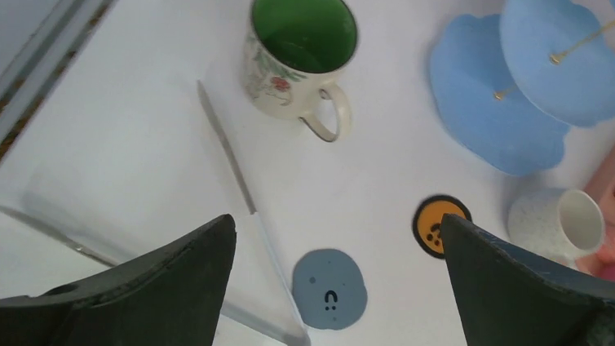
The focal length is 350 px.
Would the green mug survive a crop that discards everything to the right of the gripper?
yes
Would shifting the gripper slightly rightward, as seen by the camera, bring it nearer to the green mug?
no
